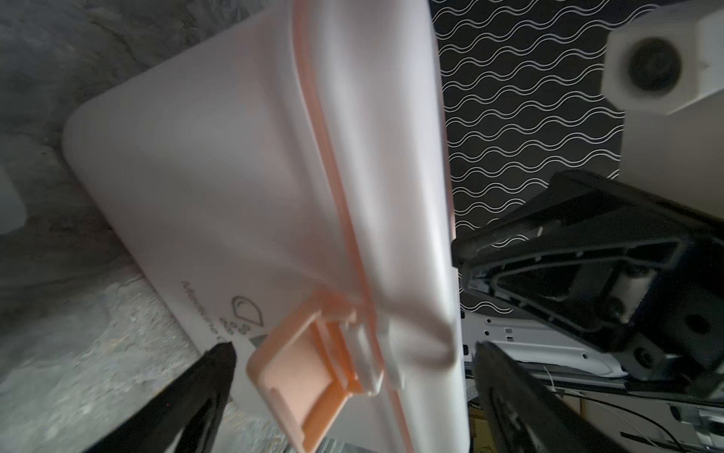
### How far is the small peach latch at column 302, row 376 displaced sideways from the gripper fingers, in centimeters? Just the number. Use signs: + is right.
-1.9

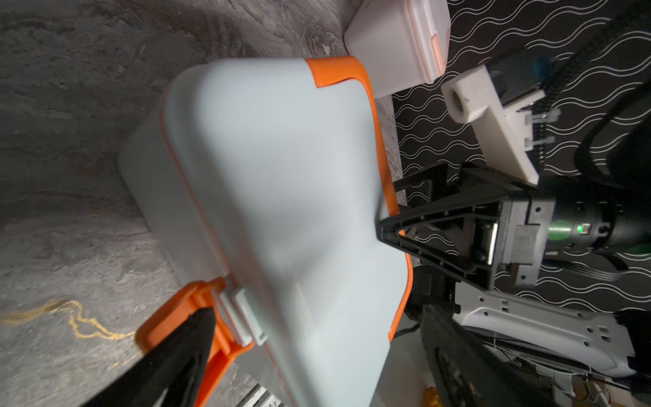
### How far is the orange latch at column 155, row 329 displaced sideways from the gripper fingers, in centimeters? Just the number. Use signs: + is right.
-6.4

